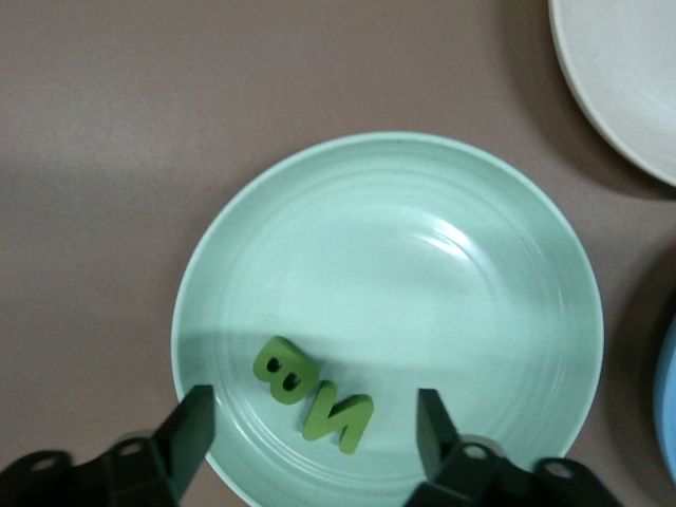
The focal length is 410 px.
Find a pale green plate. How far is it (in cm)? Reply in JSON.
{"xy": [528, 255], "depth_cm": 19.5}
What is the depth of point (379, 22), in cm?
19.2
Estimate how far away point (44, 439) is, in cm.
21.3
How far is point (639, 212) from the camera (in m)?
0.208
